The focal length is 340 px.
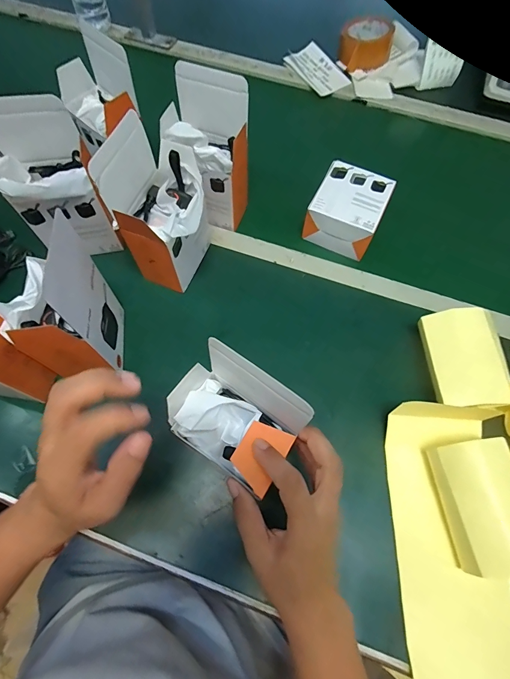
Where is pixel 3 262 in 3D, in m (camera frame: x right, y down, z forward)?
(-0.347, -0.107, 0.469)

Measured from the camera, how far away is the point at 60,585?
1.551 ft

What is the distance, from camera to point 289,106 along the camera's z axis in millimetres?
709

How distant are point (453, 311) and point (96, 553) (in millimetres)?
594

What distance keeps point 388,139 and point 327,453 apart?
78.0cm

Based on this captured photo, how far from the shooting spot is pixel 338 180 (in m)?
0.505

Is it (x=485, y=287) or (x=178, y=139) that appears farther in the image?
(x=485, y=287)

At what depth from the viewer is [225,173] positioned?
445 millimetres

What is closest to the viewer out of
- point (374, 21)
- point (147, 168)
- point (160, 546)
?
point (160, 546)

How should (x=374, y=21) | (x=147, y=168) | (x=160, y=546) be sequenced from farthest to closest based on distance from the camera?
(x=374, y=21)
(x=147, y=168)
(x=160, y=546)

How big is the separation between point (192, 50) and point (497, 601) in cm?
100.6

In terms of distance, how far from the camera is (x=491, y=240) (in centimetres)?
73.2

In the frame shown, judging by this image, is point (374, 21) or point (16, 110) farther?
point (374, 21)

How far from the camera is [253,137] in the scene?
737mm

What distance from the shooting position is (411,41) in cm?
67.4

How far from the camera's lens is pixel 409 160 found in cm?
78.3

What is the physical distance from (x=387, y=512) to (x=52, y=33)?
1099mm

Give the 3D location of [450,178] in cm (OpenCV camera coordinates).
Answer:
(43.8, -36.1, 76.1)

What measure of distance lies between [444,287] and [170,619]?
2.603 feet

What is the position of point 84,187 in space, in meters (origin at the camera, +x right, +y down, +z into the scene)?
(-0.196, -0.175, 0.392)

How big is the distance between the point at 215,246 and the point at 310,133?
0.442 metres

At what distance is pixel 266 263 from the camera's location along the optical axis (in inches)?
19.98
